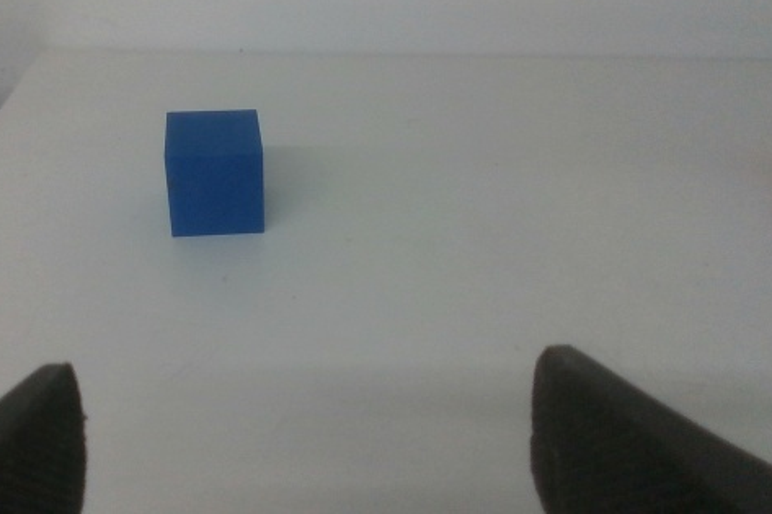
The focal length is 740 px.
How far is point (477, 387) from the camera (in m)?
0.31
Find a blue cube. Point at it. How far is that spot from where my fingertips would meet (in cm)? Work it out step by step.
Where the fingertips would meet: pixel (321, 401), depth ≈ 11.9 cm
Blue cube: pixel (216, 172), depth ≈ 37.9 cm
Ahead = object depth - fingertip depth = 37.9 - 11.9 = 26.0 cm
Right of the fingertips ≈ -4.6 cm
Down from the fingertips ≈ -5.5 cm
Distance = sqrt(ahead^2 + right^2 + down^2) = sqrt(26.0^2 + (-4.6)^2 + (-5.5)^2) = 27.0 cm
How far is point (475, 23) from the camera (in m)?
0.61
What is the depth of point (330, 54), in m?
0.63
